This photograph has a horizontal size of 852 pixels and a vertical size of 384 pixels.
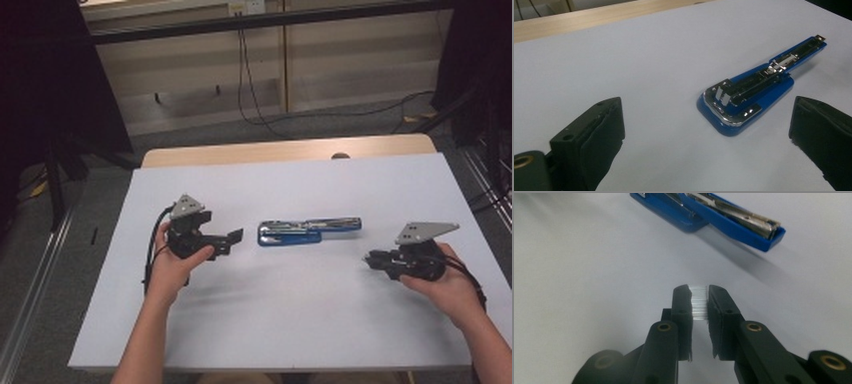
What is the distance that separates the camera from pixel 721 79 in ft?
0.805

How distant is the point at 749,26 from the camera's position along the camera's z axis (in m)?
0.349

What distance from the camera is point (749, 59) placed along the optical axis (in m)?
0.280

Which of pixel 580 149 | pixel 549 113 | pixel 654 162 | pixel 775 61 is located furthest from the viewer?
pixel 775 61

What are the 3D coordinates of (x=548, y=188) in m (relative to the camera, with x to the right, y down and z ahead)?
(-0.036, 0.025, 0.051)

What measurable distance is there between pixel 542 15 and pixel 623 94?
1323 millimetres

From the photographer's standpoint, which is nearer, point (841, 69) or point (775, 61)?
point (775, 61)

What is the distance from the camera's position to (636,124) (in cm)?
19.0

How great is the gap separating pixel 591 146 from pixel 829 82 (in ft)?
1.036

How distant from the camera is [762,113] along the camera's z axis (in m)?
0.206

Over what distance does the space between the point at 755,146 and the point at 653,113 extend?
4.30 inches

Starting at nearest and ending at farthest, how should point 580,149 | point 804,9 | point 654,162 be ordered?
point 580,149 → point 654,162 → point 804,9

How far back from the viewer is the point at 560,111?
191 millimetres

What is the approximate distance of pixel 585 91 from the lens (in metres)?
0.209

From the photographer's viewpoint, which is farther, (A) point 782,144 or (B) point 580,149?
(A) point 782,144

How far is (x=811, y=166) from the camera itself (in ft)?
0.587

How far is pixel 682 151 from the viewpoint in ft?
0.578

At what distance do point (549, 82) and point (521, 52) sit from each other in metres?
0.069

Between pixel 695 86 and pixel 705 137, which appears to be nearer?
pixel 705 137

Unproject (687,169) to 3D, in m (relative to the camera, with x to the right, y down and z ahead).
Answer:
(0.004, 0.065, 0.166)

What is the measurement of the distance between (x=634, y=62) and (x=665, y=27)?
0.329ft

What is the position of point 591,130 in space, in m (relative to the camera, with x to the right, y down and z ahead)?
(-0.033, 0.013, 0.070)

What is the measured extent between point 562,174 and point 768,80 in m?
0.209
